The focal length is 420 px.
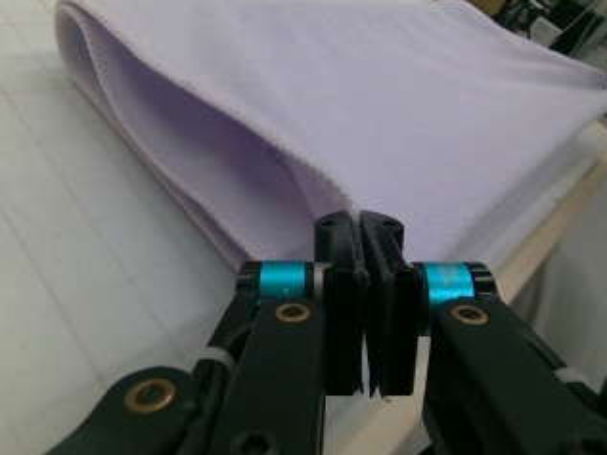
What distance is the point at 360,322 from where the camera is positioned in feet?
0.262

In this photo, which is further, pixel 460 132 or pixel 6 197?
pixel 460 132

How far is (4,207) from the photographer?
0.132 meters

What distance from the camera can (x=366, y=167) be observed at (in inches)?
7.46

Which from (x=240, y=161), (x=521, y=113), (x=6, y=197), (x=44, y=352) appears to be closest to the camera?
(x=44, y=352)

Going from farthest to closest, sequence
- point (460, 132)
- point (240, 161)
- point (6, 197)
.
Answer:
point (460, 132), point (240, 161), point (6, 197)

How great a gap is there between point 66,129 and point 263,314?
0.135m

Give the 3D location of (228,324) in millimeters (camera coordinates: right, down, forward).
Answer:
(-13, 17, 75)

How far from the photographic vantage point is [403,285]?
0.249ft

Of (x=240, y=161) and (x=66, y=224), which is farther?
(x=240, y=161)

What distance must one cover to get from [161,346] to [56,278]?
0.122 ft

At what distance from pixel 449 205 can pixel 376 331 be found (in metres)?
0.118

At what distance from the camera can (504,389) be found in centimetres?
5.4

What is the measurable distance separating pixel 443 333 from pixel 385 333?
0.49 inches

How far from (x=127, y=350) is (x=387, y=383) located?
0.250 ft

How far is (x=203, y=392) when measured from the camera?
6.0cm

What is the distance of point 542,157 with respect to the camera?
0.231 metres

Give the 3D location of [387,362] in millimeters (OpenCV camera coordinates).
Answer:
(16, 26, 78)

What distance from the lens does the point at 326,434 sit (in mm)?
121

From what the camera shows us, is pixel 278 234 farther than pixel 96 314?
Yes

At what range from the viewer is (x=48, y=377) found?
0.350 feet

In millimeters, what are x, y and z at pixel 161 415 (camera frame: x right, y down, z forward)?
(-18, 24, 53)

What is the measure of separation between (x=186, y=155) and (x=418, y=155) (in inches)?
4.43
